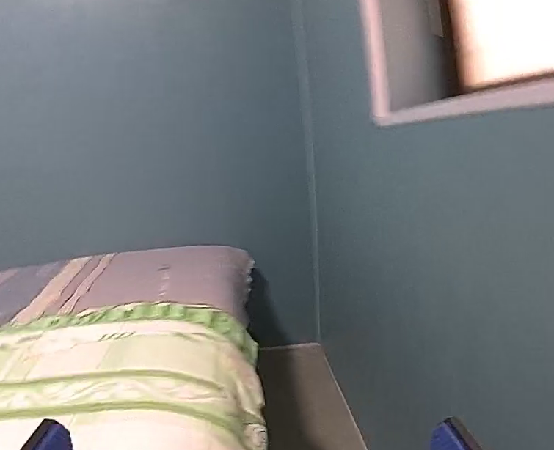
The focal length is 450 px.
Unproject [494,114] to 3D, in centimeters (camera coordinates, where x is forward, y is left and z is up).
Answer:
(48.7, -26.0, 14.0)

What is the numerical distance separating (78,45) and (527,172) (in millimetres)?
1707

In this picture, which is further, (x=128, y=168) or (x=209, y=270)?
(x=128, y=168)

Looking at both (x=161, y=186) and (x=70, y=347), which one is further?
(x=161, y=186)

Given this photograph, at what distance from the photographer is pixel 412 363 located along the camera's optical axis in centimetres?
80.5

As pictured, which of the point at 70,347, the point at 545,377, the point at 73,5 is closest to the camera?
the point at 545,377

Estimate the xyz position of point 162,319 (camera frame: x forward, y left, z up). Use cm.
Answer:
(81.5, 21.5, -17.6)

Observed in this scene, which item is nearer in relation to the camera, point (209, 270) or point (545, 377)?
point (545, 377)

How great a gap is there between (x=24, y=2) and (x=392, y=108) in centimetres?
160.4

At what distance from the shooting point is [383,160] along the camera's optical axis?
3.034 ft

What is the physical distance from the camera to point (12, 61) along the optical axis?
1.569m

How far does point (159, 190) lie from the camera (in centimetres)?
170.8

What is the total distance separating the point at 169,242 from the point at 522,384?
4.879ft

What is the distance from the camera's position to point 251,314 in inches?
71.41

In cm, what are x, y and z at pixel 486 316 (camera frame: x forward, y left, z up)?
(53.3, -27.3, -11.1)

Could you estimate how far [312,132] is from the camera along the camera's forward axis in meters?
1.714

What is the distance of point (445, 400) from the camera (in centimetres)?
64.4

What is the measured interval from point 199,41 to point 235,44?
136 millimetres

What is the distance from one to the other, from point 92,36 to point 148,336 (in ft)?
4.604

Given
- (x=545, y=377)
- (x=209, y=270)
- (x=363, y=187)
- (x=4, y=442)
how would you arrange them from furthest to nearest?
(x=209, y=270)
(x=363, y=187)
(x=4, y=442)
(x=545, y=377)

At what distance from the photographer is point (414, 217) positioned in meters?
0.775

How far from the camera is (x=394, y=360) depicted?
2.964ft

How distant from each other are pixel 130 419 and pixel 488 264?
47.7 centimetres
